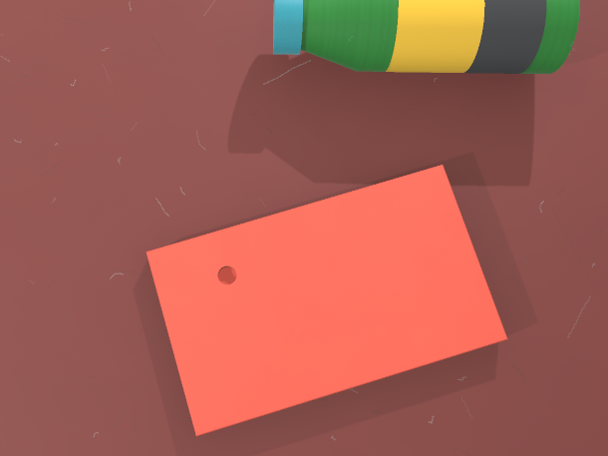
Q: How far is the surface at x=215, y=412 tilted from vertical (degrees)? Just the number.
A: 90
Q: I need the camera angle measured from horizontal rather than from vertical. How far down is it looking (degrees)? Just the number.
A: 77
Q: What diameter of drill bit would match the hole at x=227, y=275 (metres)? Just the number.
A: 0.009
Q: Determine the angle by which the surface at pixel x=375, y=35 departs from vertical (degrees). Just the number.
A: 47
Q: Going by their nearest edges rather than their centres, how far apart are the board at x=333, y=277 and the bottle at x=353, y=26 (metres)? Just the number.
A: 0.046
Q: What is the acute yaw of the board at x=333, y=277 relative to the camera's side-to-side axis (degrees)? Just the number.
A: 18
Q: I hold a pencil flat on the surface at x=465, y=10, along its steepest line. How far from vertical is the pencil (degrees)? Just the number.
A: 75
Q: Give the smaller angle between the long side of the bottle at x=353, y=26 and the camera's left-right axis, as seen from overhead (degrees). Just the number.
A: 0
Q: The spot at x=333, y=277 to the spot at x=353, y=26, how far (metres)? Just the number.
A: 0.116
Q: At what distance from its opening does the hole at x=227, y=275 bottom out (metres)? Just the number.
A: 0.004
